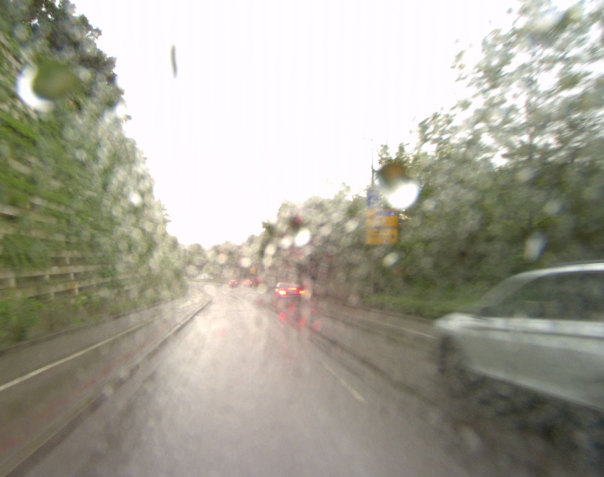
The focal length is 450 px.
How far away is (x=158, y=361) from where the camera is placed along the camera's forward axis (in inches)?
345

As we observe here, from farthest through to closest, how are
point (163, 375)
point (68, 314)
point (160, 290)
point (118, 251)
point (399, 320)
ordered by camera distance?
point (160, 290) > point (118, 251) > point (399, 320) > point (68, 314) > point (163, 375)

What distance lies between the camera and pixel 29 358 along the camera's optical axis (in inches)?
323

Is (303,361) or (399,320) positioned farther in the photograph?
(399,320)

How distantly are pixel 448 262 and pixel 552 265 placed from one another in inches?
247

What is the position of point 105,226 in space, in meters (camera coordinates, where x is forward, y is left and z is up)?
(21.83, 10.18, 0.63)

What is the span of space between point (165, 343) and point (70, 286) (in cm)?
638

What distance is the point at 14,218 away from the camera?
39.4ft

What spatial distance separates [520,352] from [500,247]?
12416mm

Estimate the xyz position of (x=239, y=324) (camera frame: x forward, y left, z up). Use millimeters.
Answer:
(15973, 2379, -3141)

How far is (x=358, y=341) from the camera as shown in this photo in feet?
37.6

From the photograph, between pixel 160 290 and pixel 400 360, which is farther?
pixel 160 290

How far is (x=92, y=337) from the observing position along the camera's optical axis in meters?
11.3

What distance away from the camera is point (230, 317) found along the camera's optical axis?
1896 cm

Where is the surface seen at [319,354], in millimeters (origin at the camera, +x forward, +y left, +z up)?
(9545, -312, -2496)

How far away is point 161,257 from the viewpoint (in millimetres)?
39490

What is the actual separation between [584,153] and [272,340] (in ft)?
26.4

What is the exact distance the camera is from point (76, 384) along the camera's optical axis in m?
6.16

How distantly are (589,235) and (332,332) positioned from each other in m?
6.46

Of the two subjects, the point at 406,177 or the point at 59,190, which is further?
the point at 406,177

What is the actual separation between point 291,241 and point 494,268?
74.0ft

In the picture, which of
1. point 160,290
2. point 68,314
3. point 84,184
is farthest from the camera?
point 160,290

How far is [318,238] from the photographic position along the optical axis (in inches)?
1335
